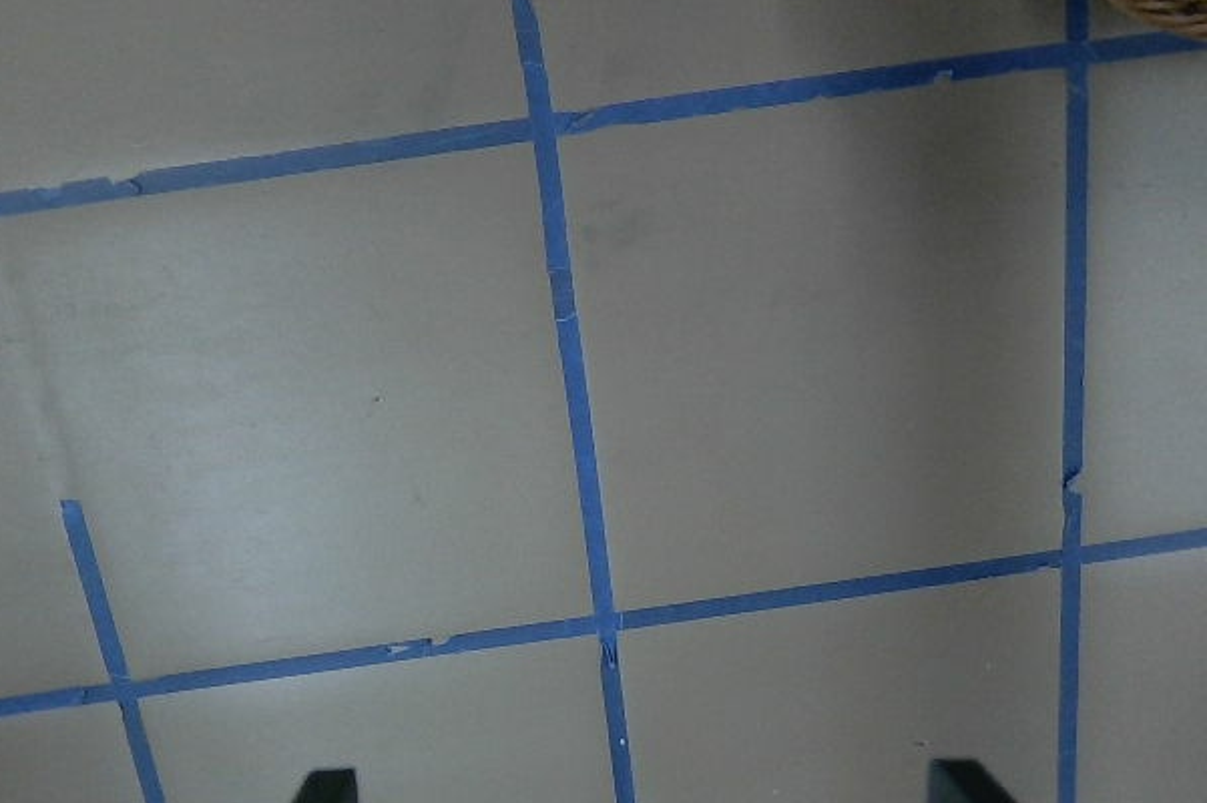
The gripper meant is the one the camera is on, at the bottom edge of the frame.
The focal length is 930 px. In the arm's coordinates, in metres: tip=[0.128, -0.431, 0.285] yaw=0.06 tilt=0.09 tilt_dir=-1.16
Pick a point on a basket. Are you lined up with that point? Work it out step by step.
Basket: pixel (1169, 9)
Going straight down, the gripper lands at: (574, 451)
Gap right in the picture ≈ 0.218 m
Gap up in the picture ≈ 0.173 m
Picture right, in the arm's axes = (cos(yaw), sin(yaw)) = (cos(0.06), sin(0.06)) = (0.998, 0.060)
Picture up, in the arm's axes = (-sin(yaw), cos(yaw)) = (-0.060, 0.998)
Move = gap right × picture right + gap up × picture up = 0.218 × (0.998, 0.060) + 0.173 × (-0.060, 0.998) = (0.207, 0.186) m
New position = tip + move = (0.128, -0.431) + (0.207, 0.186) = (0.335, -0.245) m
Length of the move = √(0.207² + 0.186²) = 0.278 m
Lined up (within 0.02 m)? 0.278 ≥ 0.02, so no
